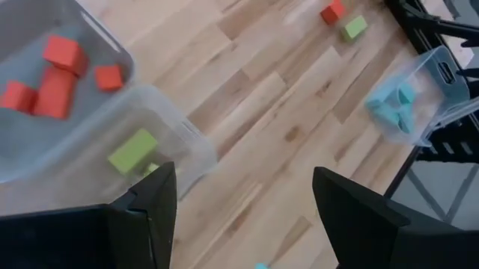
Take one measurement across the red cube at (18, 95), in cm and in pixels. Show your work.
Real size ≈ 2.9 cm
Edge pixels: (15, 109), (22, 84)
Apparent size = √((22 - 15)² + (109 - 84)²) = 26 px
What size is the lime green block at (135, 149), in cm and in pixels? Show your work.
Real size ≈ 6.3 cm
Edge pixels: (116, 168), (151, 135)
Apparent size = √((151 - 116)² + (168 - 135)²) = 48 px
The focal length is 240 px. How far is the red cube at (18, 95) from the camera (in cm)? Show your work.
Depth = focal length · real size / apparent size = 240 · 2.9 / 26 = 26.8 cm
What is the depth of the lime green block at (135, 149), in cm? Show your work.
Depth = focal length · real size / apparent size = 240 · 6.3 / 48 = 31.5 cm
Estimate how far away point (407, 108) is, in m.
0.529
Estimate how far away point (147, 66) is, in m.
0.370
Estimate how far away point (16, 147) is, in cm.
30.6
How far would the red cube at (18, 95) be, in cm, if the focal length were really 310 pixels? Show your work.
Depth = focal length · real size / apparent size = 310 · 2.9 / 26 = 34.6 cm
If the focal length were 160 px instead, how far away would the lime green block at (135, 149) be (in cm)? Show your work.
Depth = focal length · real size / apparent size = 160 · 6.3 / 48 = 21.0 cm
